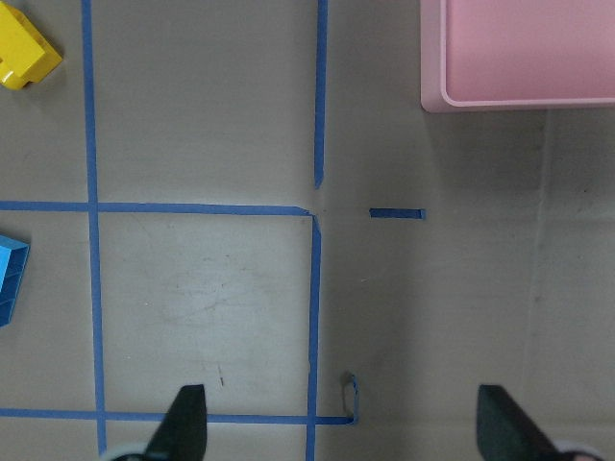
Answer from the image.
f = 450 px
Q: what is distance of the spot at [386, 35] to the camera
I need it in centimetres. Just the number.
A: 45.4
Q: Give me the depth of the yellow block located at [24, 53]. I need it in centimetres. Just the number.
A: 42.7
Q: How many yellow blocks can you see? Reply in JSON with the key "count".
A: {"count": 1}
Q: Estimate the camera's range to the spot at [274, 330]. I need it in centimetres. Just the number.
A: 49.3
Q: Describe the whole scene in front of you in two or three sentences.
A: My two dark gripper fingers are over a grey surface marked out with a grid of blue tape. Along the left side are a yellow block near the top and a blue block lower down, both cut off by the edge of the view. Part of a pink, tray-like object sits in the top right corner.
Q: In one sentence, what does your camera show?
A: It shows a grey surface marked with blue tape lines, with a yellow block, a blue block and part of a pink tray around the edges, and two dark gripper fingers at the bottom.
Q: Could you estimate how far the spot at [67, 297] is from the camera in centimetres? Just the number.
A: 48.8
